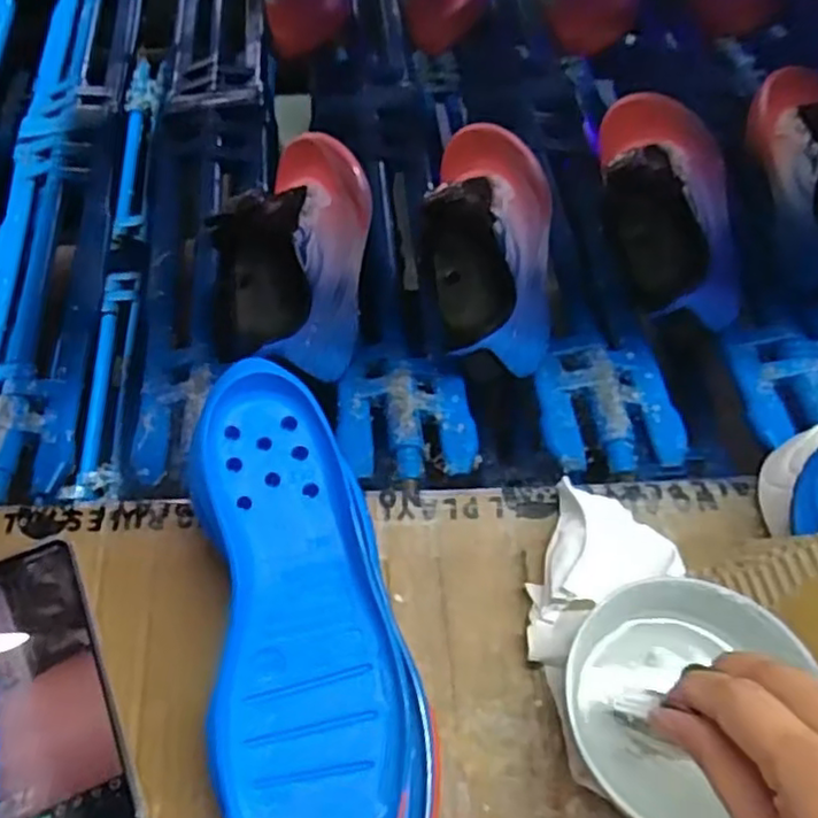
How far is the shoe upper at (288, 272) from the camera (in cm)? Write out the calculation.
Edges: (320, 132), (293, 368)
Physical size ≈ 17.7 cm
Apparent size = √((320 − 293)² + (368 − 132)²) = 238 px
Focal length ≈ 740 px
Depth = focal length × physical size ÷ apparent size = 740 × 17.7 ÷ 238 = 55.0 cm
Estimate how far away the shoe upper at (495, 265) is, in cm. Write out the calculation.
Edges: (512, 131), (509, 373)
Physical size ≈ 17.9 cm
Apparent size = √((512 − 509)² + (373 − 131)²) = 242 px
Depth = focal length × physical size ÷ apparent size = 740 × 17.9 ÷ 242 = 54.7 cm
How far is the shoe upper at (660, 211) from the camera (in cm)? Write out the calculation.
Edges: (645, 92), (672, 312)
Physical size ≈ 16.8 cm
Apparent size = √((672 − 645)² + (312 − 92)²) = 222 px
Depth = focal length × physical size ÷ apparent size = 740 × 16.8 ÷ 222 = 56.0 cm
